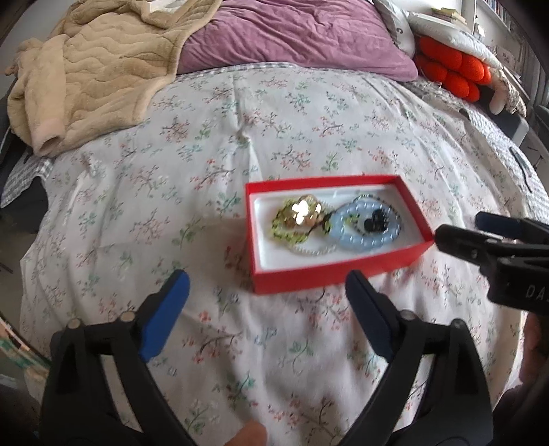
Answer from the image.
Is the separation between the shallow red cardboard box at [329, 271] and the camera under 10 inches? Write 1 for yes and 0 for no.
1
